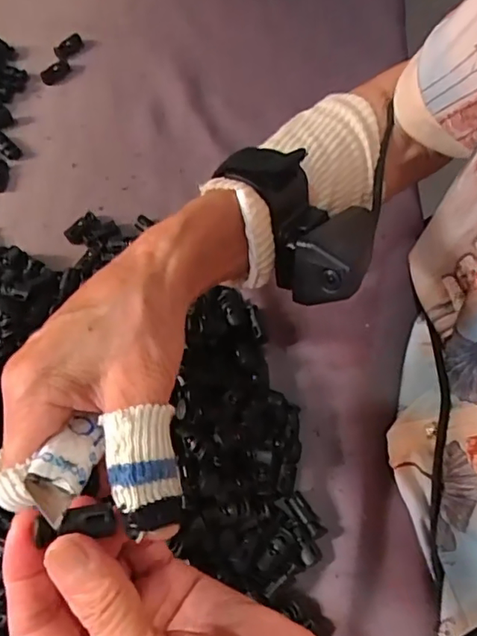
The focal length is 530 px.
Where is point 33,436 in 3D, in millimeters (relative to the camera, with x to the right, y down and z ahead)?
(-76, 43, 189)

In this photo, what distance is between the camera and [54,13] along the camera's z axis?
19.68 inches

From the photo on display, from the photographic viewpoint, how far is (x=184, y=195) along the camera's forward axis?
438 millimetres

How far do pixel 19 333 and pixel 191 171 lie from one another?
0.207 metres

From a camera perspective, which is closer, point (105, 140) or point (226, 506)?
point (226, 506)

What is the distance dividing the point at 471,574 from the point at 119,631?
0.215 metres

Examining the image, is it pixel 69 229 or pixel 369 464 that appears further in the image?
pixel 69 229

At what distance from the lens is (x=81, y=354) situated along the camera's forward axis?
0.639ft

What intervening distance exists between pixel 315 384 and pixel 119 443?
20.8cm

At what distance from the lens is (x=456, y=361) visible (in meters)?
0.338

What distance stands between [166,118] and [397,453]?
33.0 cm

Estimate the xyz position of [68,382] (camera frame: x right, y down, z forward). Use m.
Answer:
(-0.065, 0.024, 0.192)

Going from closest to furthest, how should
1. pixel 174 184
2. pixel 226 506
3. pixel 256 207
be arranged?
pixel 256 207 < pixel 226 506 < pixel 174 184

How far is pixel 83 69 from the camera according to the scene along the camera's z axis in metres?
0.471

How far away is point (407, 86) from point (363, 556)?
0.910ft

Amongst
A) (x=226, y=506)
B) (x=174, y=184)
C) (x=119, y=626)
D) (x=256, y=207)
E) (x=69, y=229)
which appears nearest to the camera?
(x=119, y=626)

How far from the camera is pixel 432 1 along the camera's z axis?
5.263 ft

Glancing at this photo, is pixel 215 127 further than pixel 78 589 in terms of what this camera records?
Yes

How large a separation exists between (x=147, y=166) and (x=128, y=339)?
0.279 m

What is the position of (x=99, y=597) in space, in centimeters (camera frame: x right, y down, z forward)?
(-4.6, 9.1, 17.0)

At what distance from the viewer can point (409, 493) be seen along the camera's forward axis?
342mm

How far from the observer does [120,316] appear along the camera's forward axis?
0.656 feet

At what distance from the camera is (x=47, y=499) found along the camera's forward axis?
17.7cm
